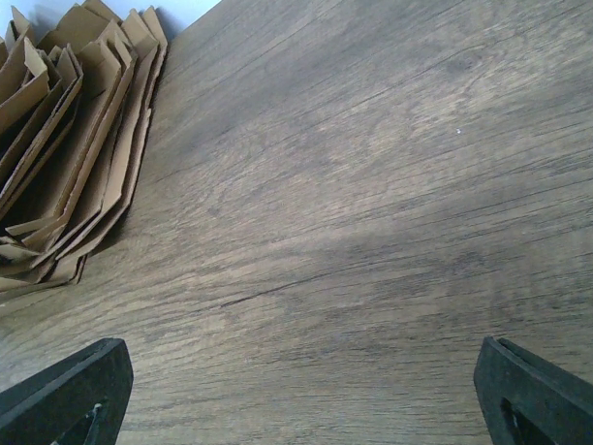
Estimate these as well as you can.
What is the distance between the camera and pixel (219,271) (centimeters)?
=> 25.0 cm
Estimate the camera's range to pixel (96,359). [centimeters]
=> 8.5 cm
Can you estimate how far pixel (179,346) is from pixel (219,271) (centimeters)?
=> 5.3 cm
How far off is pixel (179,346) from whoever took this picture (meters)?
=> 0.240 m
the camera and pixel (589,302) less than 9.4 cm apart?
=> No
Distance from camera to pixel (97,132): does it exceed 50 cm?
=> No
